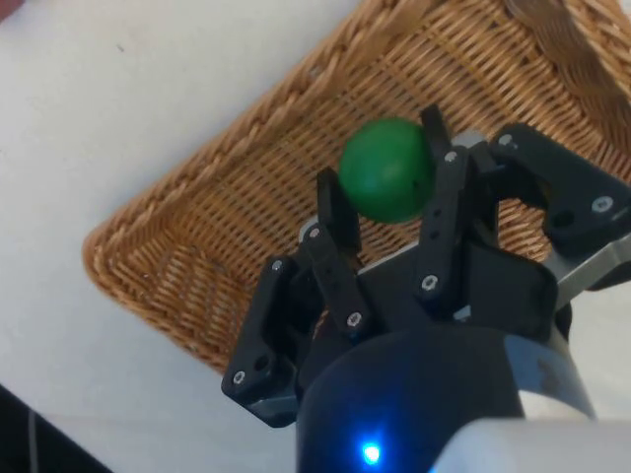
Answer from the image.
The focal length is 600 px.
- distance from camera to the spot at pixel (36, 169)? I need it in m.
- 0.377 m.
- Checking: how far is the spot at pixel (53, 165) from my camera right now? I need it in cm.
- 37.4 cm.
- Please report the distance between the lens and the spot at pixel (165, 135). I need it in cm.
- It's roughly 35.5 cm from the lens.
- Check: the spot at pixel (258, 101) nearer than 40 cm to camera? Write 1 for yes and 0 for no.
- 1
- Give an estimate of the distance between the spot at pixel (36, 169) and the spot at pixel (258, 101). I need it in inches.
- Straight line: 7.2 in.
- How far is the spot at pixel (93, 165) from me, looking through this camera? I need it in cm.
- Roughly 37.3 cm from the viewpoint.
